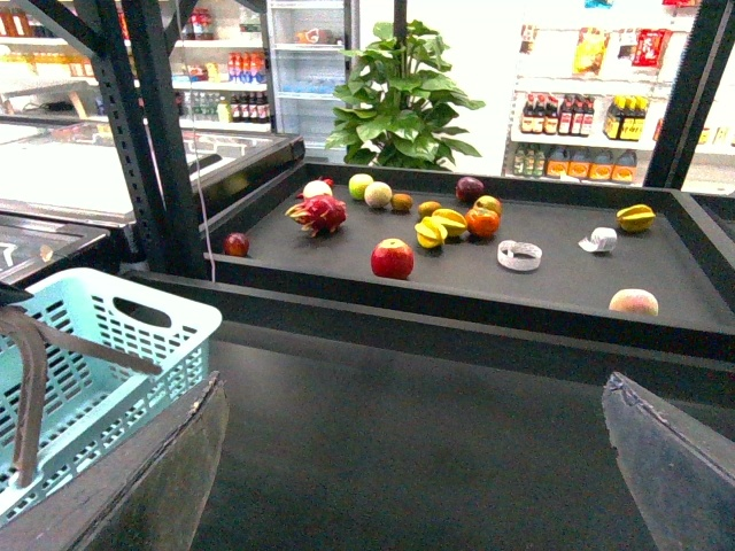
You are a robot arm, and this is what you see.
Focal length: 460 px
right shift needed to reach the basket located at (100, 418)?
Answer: no
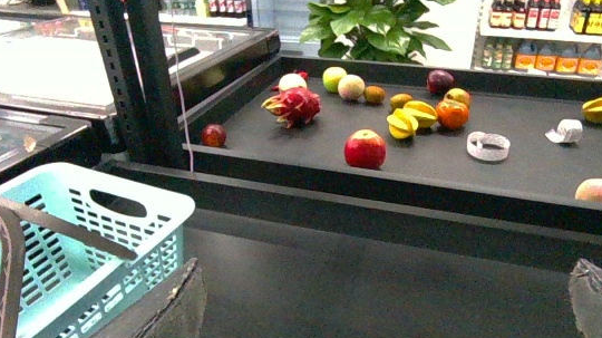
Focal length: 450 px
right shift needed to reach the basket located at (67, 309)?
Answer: no
